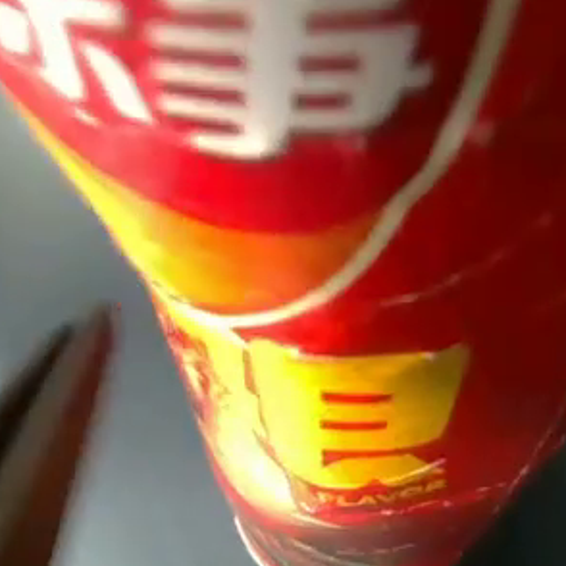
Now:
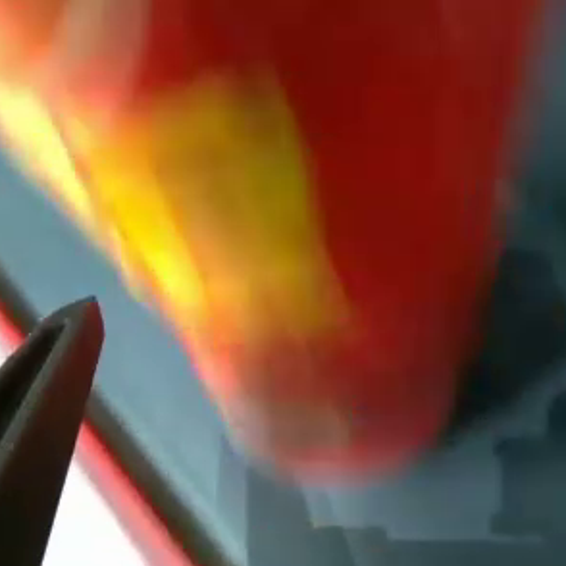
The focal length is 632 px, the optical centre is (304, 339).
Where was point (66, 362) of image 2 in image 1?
on the gripper
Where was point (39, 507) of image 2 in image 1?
on the gripper
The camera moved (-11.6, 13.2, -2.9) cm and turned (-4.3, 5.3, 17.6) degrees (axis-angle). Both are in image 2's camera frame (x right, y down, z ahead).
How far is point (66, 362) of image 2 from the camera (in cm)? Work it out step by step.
Same point in image 1: it moves with the camera, so can't triangulate
Depth: about 10.3 cm
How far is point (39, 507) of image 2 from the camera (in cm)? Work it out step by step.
Same point in image 1: it moves with the camera, so can't triangulate
Depth: about 9.3 cm
